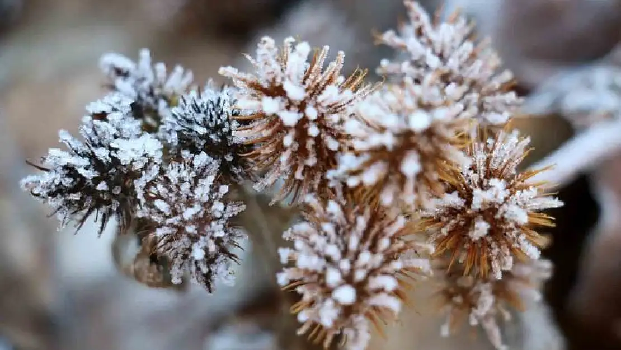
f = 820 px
the spiny cluster seen at (x=154, y=171)_width: 0.027 meters
